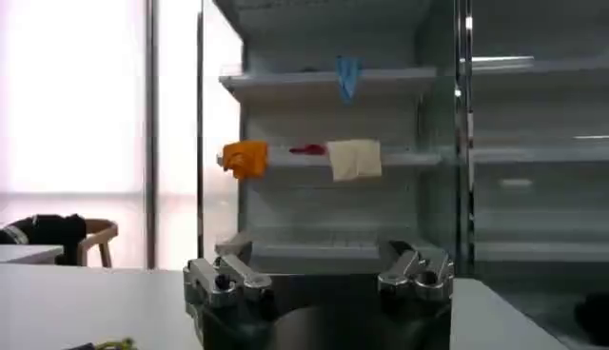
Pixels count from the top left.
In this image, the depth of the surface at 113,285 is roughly 0.64 meters.
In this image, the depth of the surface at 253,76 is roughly 1.31 meters.
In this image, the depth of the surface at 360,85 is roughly 1.32 meters.
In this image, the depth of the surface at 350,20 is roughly 1.53 meters.
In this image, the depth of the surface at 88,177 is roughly 2.08 meters.
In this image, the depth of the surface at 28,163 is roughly 2.14 meters.
